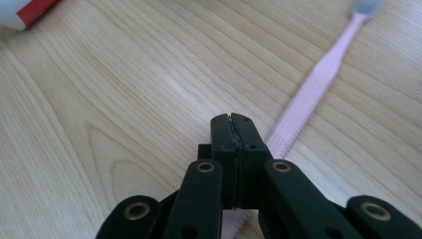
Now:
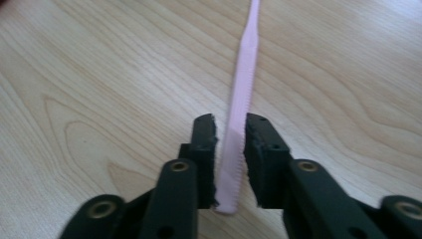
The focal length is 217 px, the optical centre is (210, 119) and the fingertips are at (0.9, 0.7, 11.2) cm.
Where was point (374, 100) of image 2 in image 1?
out of view
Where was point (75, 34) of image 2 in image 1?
[125, 51]
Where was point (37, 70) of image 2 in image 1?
[81, 92]
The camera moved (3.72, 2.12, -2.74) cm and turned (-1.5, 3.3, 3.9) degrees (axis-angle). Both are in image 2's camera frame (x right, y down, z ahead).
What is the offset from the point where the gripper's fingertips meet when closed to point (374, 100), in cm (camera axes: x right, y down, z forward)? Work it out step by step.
In image 1: out of view, so can't triangulate
Depth by eye ≈ 13.3 cm
Right of the camera ≈ 10.2 cm
Down from the camera ≈ -1.2 cm
Offset = (right, down, depth) - fingertips = (10.2, -1.2, 13.3) - (0.9, 0.7, 11.2) = (9.3, -1.9, 2.1) cm
Between the fingers? no
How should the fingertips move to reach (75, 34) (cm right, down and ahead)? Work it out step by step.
In image 1: (125, 51)
Lens distortion: small
Corrected for the turn = (125, 51) rotated by (1.5, -3.3, -3.9) degrees = (105, 49)
Shift in x = 105 - 75 = 30 px
Pixels from centre = 105 - 210 = -105 px
Depth = (focal length * move right - pixels from centre * move ahead) / shift = (217 * 3.72 - (-105) * (-2.74)) / 30 = (807.24 - 287.7) / 30 = 519.54 / 30 = 17.3 cm
Right of the camera = (x - centre x) * depth / focal length = (75 - 210) * 17.3 / 217 = -10.8 cm
Down from the camera = (y - centre y) * depth / focal length = (34 - 119) * 17.3 / 217 = -6.8 cm
Offset = (right, down, depth) - fingertips = (-10.8, -6.8, 17.3) - (0.9, 0.7, 11.2) = (-11.7, -7.5, 6.1) cm
Between the fingers? no
